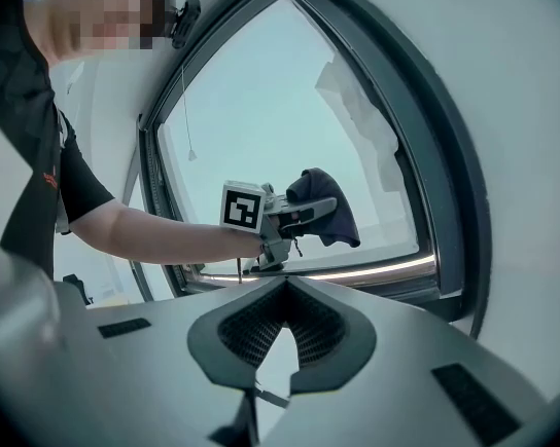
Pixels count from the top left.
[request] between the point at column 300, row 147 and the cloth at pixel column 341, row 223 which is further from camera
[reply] the point at column 300, row 147
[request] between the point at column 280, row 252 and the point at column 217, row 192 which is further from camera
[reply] the point at column 217, row 192
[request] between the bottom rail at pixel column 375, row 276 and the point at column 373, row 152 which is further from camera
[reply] the bottom rail at pixel column 375, row 276
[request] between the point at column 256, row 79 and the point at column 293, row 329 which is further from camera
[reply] the point at column 256, row 79
